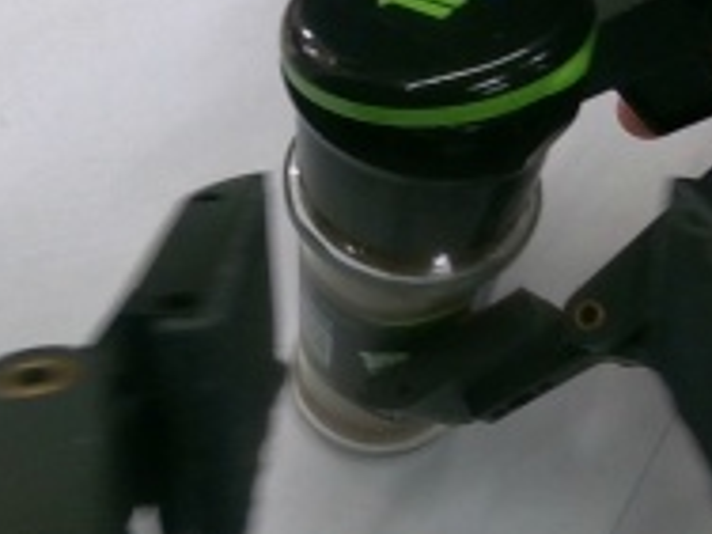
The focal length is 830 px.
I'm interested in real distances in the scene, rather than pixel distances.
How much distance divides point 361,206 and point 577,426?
0.348ft

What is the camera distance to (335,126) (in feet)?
0.35

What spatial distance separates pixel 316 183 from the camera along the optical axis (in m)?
0.12

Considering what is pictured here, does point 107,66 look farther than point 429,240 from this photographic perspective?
Yes

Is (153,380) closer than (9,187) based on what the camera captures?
Yes

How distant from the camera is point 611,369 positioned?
0.20 m

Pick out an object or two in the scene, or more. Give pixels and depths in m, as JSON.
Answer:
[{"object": "glossy black plastic lid", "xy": [437, 24], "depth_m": 0.104}, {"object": "jar", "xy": [418, 206], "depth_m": 0.112}]

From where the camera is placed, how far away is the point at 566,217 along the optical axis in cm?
23.0

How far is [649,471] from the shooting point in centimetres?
18.9

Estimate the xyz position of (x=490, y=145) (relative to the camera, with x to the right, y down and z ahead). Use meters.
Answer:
(0.017, -0.015, 0.104)

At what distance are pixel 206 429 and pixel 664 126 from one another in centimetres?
13.0

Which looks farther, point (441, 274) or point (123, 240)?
point (123, 240)

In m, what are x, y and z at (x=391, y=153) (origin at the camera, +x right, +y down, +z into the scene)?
(0.005, -0.014, 0.104)

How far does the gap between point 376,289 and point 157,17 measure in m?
0.17

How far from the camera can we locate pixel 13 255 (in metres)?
0.21

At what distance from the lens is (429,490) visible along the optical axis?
185 mm

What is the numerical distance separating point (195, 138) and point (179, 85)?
2.1cm

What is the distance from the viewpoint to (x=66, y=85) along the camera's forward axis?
24.7cm
